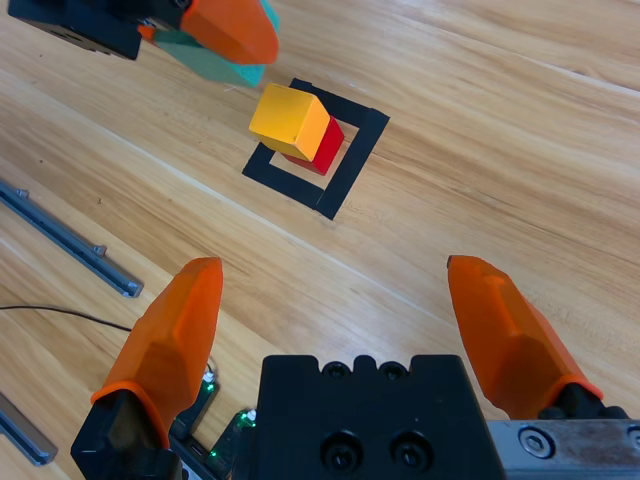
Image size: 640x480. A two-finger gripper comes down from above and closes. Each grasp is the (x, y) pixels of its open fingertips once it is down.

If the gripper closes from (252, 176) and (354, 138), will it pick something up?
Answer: No

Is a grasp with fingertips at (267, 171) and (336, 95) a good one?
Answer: Yes

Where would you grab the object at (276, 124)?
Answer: [[246, 147], [347, 111]]

